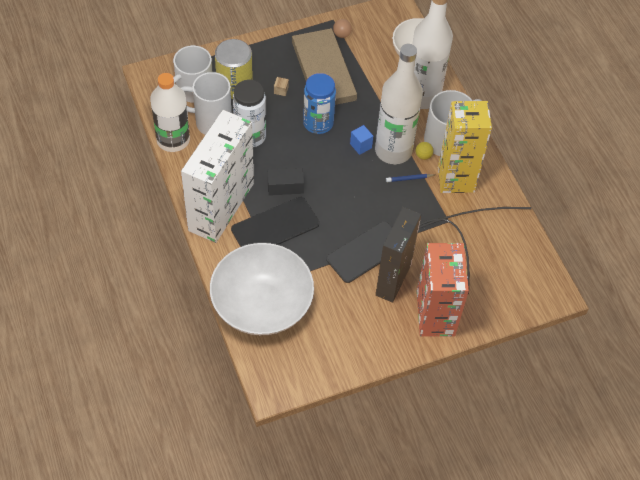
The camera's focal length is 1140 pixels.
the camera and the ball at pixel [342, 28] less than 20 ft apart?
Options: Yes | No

Yes

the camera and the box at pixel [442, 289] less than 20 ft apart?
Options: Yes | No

Yes

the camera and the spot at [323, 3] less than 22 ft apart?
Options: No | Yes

Yes

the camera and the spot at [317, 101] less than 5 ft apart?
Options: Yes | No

No

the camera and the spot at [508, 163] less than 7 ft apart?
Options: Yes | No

No

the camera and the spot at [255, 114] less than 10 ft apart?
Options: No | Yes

Yes

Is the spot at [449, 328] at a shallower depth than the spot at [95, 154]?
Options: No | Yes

Yes

